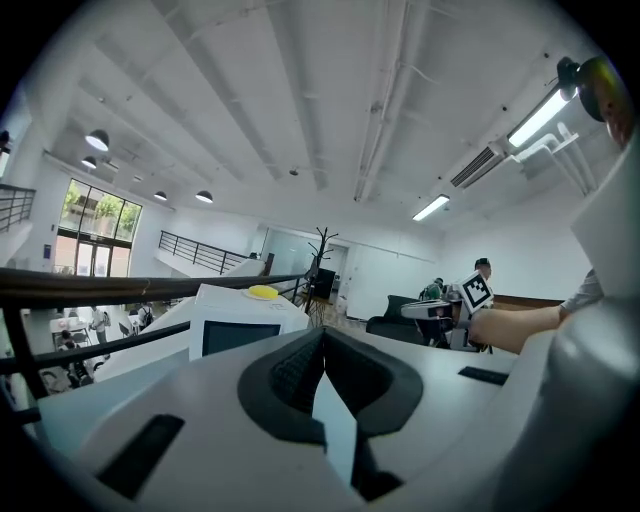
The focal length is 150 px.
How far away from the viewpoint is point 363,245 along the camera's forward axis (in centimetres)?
427.8

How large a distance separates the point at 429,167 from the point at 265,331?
3409 mm

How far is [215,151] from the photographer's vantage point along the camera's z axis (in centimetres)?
318.3

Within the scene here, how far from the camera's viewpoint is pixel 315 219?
178.60 inches

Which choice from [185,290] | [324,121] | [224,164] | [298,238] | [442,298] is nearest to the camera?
[442,298]

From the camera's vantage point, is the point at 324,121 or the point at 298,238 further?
the point at 298,238

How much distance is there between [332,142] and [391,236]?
294.7 cm

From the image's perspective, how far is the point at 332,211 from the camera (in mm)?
4483

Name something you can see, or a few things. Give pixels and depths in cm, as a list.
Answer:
- corn cob (263, 293): 68.4 cm

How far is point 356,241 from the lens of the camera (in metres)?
4.322

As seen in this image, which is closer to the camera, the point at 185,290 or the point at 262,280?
the point at 185,290

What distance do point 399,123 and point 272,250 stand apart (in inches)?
220.30

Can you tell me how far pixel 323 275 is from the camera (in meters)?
2.433

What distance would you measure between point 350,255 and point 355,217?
1.147 m

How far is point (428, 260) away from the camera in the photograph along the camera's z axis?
12.819 ft

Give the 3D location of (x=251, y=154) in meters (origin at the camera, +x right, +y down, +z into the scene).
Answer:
(-1.831, -2.662, 3.372)

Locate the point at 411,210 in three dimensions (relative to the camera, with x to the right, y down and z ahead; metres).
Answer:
(2.669, -1.305, 3.970)

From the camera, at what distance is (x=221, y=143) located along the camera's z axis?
2931mm
